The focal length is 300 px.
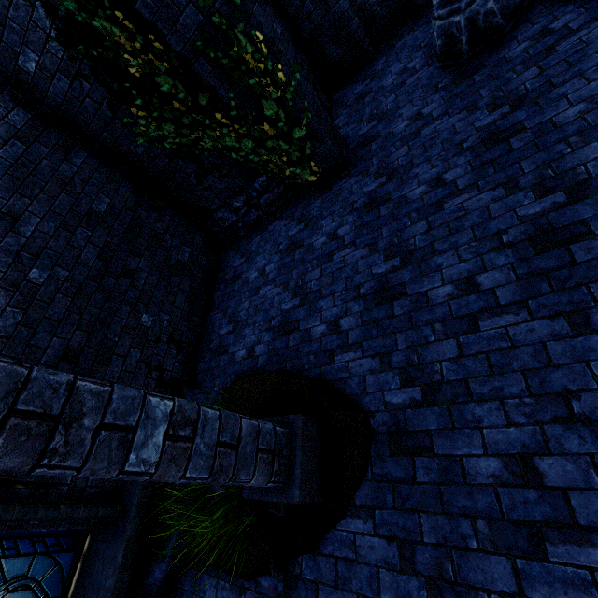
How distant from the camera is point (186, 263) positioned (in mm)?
5859

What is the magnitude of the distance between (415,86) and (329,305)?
152 inches

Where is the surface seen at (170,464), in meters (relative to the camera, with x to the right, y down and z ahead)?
(-0.80, 1.04, 1.87)

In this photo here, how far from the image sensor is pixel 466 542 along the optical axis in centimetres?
203

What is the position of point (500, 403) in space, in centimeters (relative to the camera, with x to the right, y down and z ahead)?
(151, 78, 225)

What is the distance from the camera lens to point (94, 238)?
4664mm

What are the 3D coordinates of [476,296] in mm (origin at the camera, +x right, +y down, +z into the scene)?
(1603, -21, 2707)

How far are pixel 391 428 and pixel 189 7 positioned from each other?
16.1 ft

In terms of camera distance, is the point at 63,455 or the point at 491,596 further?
the point at 491,596

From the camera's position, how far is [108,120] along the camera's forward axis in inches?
186

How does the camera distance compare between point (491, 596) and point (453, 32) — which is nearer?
point (491, 596)

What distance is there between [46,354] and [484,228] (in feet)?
17.3

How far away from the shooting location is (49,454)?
1463 millimetres

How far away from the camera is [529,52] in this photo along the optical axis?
11.6 feet

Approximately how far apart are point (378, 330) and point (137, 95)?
4.64m

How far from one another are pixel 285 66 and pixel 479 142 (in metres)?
2.76

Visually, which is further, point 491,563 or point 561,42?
point 561,42

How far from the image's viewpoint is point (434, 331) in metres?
2.82

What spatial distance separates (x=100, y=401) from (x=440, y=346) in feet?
8.61

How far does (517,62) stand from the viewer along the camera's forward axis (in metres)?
3.60

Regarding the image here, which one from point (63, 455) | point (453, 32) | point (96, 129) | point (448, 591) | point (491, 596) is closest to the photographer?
point (63, 455)

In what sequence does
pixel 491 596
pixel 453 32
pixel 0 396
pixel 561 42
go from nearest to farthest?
1. pixel 0 396
2. pixel 491 596
3. pixel 561 42
4. pixel 453 32

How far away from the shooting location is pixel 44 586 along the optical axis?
3.43 meters
